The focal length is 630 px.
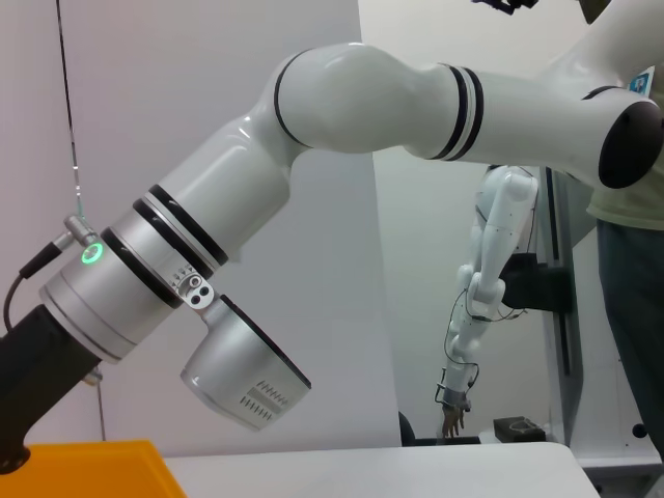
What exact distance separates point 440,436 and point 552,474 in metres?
1.47

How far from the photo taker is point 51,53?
83.0 centimetres

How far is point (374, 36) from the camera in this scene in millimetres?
2489

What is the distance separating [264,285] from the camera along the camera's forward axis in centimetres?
84.0

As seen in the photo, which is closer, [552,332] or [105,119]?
[105,119]

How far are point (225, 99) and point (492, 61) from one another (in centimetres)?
185.0

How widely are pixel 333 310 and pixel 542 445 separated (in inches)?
11.75

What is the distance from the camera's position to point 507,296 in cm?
200.2

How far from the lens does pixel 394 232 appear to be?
8.393 feet

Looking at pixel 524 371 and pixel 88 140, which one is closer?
pixel 88 140

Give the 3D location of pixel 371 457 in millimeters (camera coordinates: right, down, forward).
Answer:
(57, 250, 772)

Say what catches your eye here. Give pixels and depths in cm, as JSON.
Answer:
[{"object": "yellow trash can", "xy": [73, 468], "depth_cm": 53.0}]

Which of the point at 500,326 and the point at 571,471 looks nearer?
the point at 571,471

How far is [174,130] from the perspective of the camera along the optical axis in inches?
33.19

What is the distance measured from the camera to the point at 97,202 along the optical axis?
85.7 cm

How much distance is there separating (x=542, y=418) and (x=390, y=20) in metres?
1.68

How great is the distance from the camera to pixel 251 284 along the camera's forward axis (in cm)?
84.1

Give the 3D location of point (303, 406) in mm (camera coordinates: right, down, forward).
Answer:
(-28, 205, 837)
